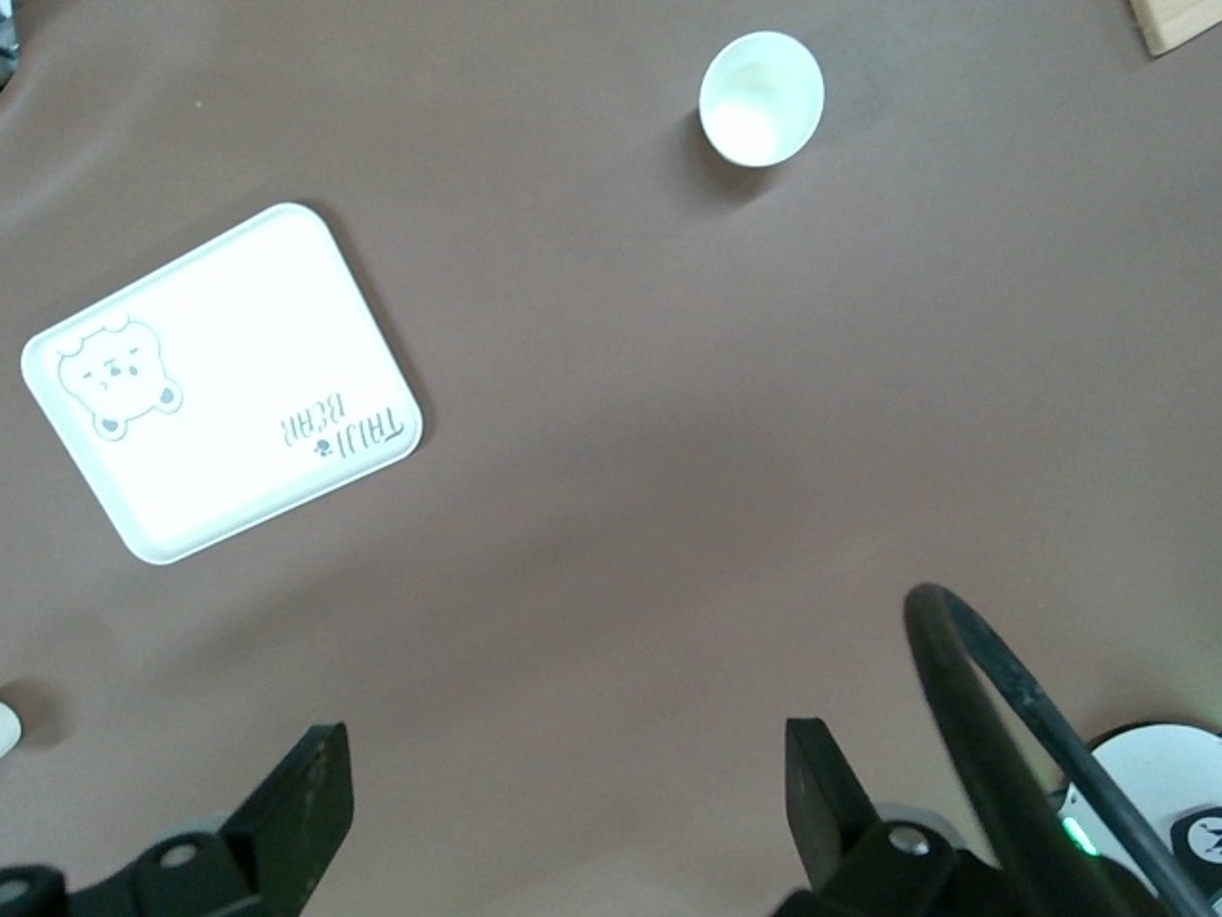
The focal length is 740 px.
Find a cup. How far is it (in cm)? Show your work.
Location: (760, 90)
Edge pixels: (714, 147), (808, 52)
Size in pixels = √((808 − 714)² + (147 − 52)²) = 134 px
Actual size ≈ 7.8 cm
Distance from the camera = focal length × actual size ÷ size in pixels = 740 × 7.8 ÷ 134 = 43.1 cm
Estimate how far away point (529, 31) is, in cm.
53.2
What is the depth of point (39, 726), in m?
0.727
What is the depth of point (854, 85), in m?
0.520
